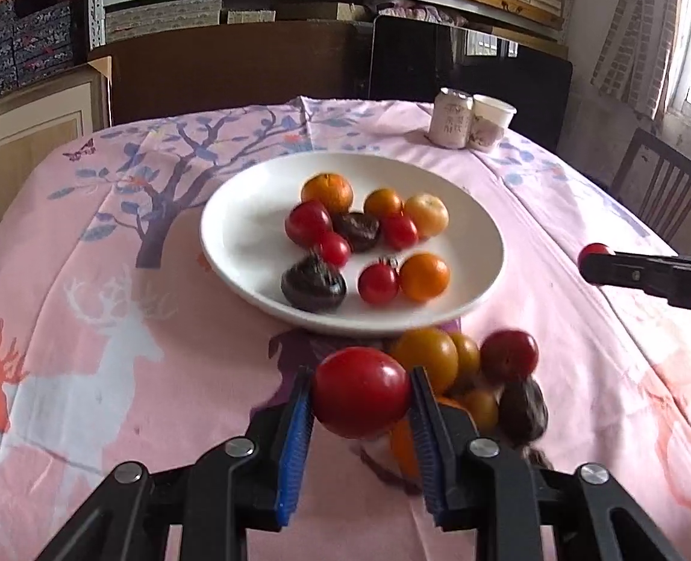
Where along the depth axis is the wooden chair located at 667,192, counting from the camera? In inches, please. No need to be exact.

27

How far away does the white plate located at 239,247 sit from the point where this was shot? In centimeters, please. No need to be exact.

30

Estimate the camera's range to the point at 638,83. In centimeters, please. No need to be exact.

96

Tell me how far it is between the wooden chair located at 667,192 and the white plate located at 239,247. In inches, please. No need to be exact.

41

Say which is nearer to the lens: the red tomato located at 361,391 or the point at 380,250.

red tomato located at 361,391

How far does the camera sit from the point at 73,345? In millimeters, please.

211

